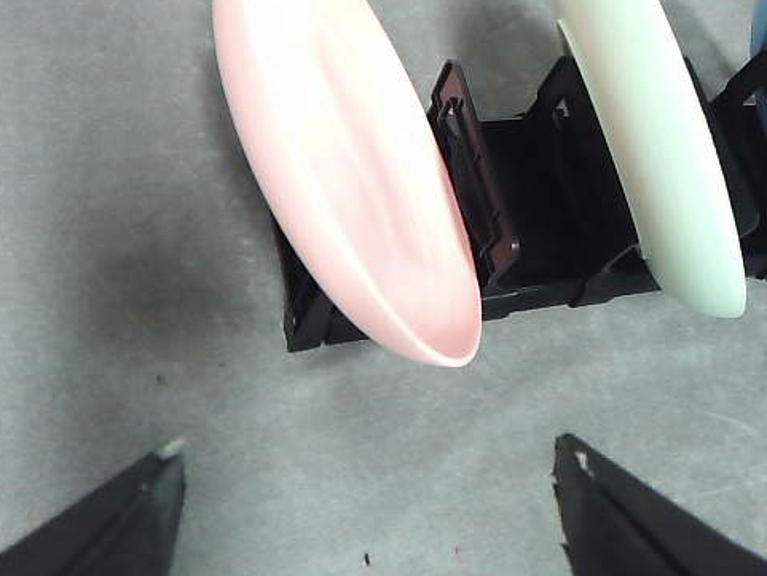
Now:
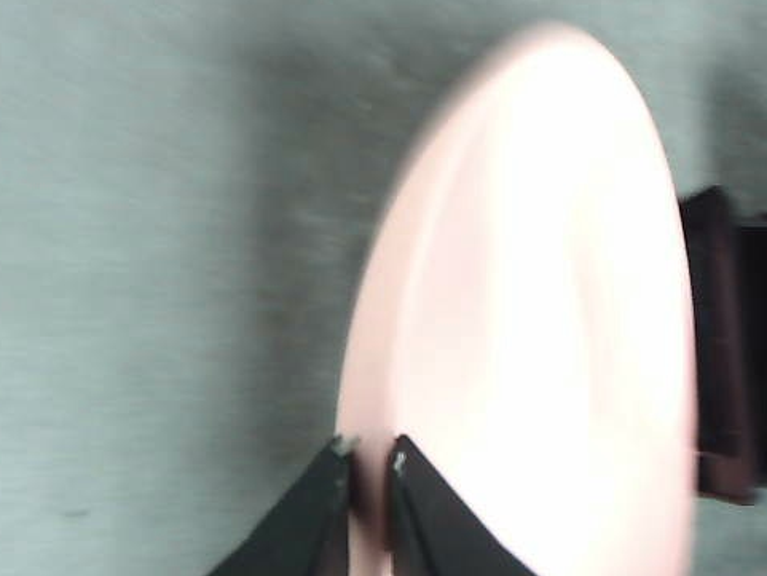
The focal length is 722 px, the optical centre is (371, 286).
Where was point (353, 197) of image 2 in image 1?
[196, 134]
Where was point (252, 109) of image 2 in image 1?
[103, 78]
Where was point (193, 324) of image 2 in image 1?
[74, 237]
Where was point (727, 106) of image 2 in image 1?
[468, 56]
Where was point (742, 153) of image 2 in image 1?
[485, 85]
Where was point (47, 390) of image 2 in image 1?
out of view
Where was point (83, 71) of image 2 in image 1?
out of view
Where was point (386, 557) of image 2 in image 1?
moved
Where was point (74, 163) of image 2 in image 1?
out of view
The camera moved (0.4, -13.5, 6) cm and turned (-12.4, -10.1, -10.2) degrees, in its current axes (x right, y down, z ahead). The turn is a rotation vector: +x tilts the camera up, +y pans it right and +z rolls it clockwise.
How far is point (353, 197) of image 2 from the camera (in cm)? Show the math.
Match in image 1: (196, 134)
Lens distortion: small
Without the rotation = (196, 134) rotated by (12.4, 10.1, 10.2) degrees = (364, -53)
Parallax in y = -53 − 197 = -250 px
Pixels from centre = -53 − 286 = -339 px
Depth = (focal length × move down − pixels from centre × move ahead) ÷ parallax = (722 × (-13.5) − (-339) × 6) ÷ (-250) = (-9747 − (-2034)) ÷ (-250) = -7713 ÷ (-250) = 30.9 cm
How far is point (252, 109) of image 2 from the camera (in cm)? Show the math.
Match in image 1: (103, 78)
Lens distortion: small
Without the rotation = (103, 78) rotated by (12.4, 10.1, 10.2) degrees = (278, -127)
Parallax in y = -127 − 109 = -236 px
Pixels from centre = -127 − 286 = -413 px
Depth = (focal length × move down − pixels from centre × move ahead) ÷ parallax = (722 × (-13.5) − (-413) × 6) ÷ (-236) = (-9747 − (-2478)) ÷ (-236) = -7269 ÷ (-236) = 30.8 cm
